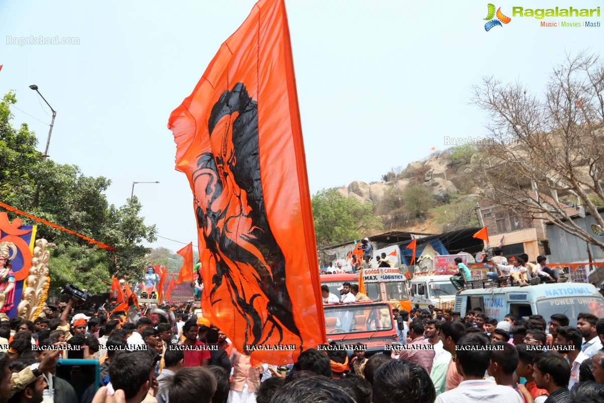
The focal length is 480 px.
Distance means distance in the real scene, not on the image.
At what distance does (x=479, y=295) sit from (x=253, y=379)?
285 inches

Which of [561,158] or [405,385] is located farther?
[561,158]

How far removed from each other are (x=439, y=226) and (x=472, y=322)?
52634 millimetres

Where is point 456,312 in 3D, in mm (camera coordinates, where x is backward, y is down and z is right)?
(-11531, 2669, 3727)

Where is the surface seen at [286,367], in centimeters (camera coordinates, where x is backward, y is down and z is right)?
(-632, 220, -21)

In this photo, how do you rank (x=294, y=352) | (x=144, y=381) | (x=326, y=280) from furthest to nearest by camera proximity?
1. (x=326, y=280)
2. (x=294, y=352)
3. (x=144, y=381)

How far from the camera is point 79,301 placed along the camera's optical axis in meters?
9.14

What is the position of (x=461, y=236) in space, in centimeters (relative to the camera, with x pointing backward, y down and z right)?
(-3872, 284, 1292)

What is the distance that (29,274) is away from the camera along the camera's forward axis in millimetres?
10523

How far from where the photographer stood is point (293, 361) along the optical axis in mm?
3963

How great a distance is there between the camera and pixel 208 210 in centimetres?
493

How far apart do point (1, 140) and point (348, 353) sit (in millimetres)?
15412

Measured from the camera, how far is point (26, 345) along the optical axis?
16.9 feet

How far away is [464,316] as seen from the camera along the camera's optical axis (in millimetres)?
11266

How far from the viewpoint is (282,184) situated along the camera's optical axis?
417 centimetres

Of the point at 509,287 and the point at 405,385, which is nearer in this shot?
the point at 405,385

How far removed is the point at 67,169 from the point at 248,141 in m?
20.0

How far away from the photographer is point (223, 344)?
225 inches

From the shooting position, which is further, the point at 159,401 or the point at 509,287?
the point at 509,287

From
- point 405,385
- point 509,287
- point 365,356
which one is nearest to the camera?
point 405,385

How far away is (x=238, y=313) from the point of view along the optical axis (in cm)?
443

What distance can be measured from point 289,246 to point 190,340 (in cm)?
231

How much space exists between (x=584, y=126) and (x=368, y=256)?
9687 millimetres
